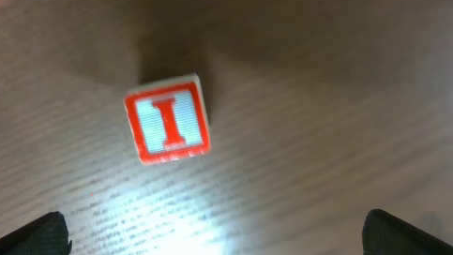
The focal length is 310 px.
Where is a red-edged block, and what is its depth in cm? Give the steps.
Position in the image: (163, 106)
Opposite edges: (160, 82), (175, 159)
Apparent size = sqrt((175 - 160)**2 + (159 - 82)**2) = 78 px
True size ~ 3.1 cm
Depth = focal length * true size / apparent size = 310 * 3.1 / 78 = 12.3 cm
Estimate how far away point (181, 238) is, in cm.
16.3
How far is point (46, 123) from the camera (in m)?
0.147
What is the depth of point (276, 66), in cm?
14.4
